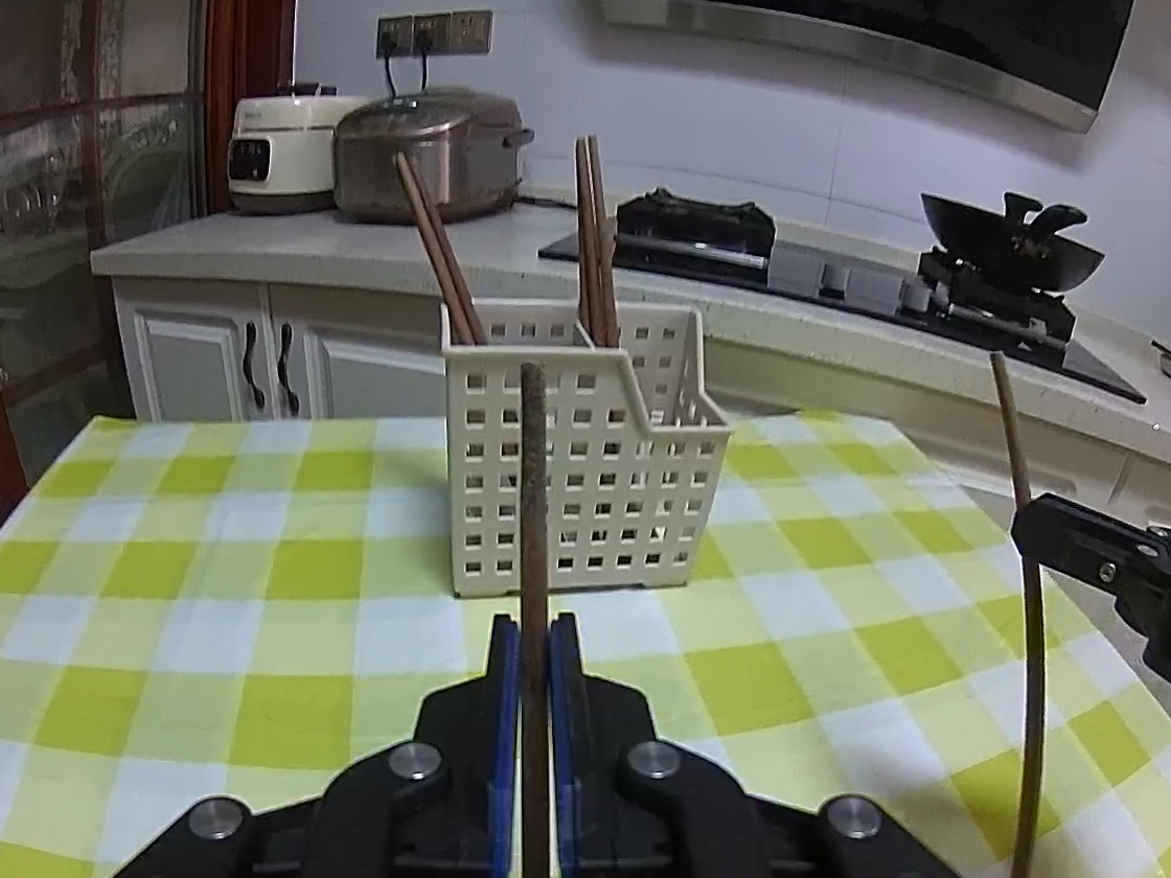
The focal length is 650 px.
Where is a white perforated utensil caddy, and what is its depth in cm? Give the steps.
Position in the image: (639, 438)
Endpoints: (447, 450), (727, 438)
Apparent size = √((727 − 447)² + (450 − 438)²) = 280 px
Physical size ≈ 14.2 cm
Depth = focal length × physical size ÷ apparent size = 650 × 14.2 ÷ 280 = 33.0 cm
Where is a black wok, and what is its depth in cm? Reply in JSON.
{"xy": [1016, 254], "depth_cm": 62.5}
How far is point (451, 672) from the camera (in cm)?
31.1
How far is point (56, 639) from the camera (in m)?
0.29
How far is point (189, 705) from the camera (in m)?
0.27
